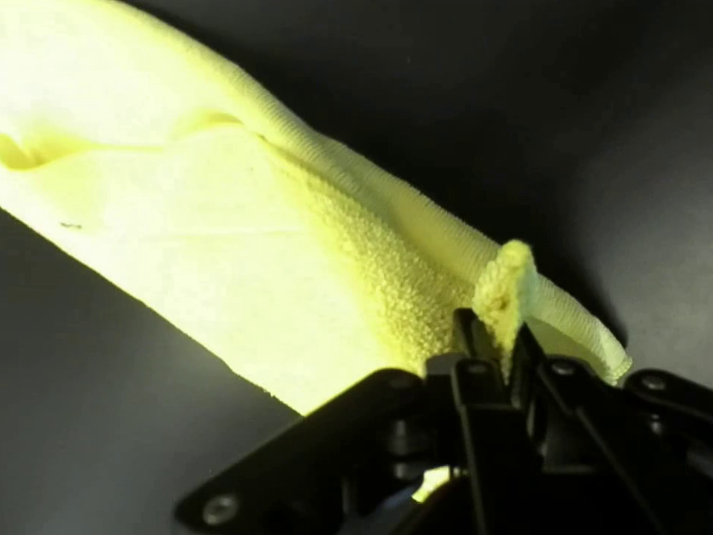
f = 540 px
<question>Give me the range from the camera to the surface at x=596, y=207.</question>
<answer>217 mm</answer>
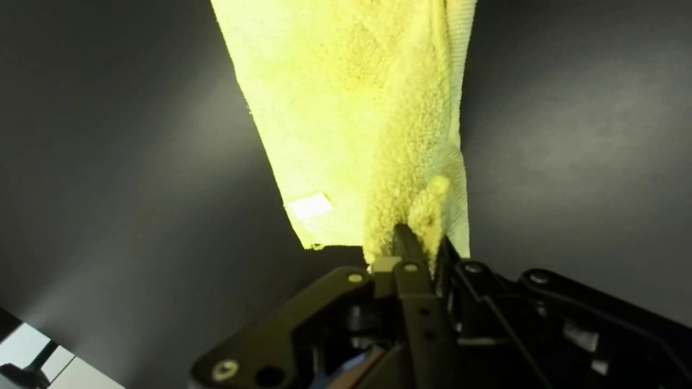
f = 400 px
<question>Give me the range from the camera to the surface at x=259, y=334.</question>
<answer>95 mm</answer>
